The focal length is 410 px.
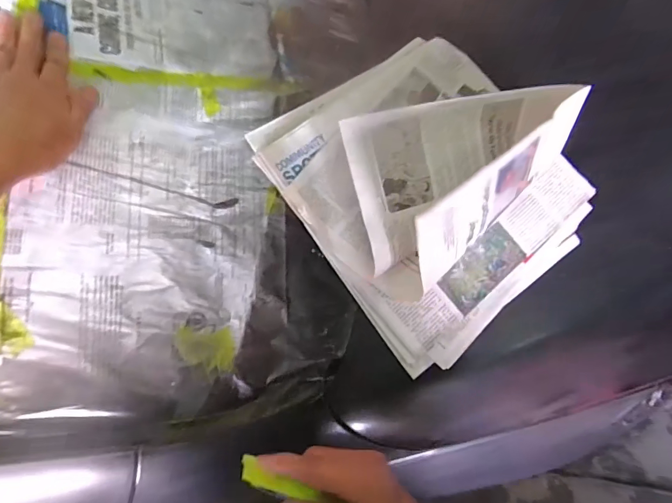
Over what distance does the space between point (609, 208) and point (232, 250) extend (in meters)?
0.739

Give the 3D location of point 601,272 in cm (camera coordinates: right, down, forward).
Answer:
(47.1, 3.7, 72.0)

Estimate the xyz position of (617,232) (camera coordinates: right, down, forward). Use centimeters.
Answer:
(51.7, -3.5, 74.5)

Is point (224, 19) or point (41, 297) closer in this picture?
point (41, 297)

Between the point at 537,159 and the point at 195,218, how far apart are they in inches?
15.20

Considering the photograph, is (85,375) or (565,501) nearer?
(85,375)

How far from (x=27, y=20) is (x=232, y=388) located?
0.429 meters

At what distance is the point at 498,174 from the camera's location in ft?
1.278

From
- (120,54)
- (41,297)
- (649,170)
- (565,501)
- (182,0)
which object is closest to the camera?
(41,297)

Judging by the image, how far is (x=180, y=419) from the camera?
401mm

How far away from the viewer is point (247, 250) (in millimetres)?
446

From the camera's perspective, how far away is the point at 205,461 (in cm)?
41.9

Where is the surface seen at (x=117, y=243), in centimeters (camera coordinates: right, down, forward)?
(-21.7, -0.8, 40.2)

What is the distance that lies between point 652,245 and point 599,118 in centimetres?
37.2

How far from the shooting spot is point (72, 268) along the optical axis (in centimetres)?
38.2

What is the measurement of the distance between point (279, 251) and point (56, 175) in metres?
0.228

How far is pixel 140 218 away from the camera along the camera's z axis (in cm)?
41.7

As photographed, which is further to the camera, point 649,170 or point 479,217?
point 649,170

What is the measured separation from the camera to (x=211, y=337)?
422 mm

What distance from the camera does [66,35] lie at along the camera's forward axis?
42.3 centimetres

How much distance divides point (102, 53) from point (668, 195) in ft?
2.826

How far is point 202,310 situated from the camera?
42.4 centimetres

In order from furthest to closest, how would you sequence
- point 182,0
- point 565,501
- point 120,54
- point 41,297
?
point 565,501, point 182,0, point 120,54, point 41,297
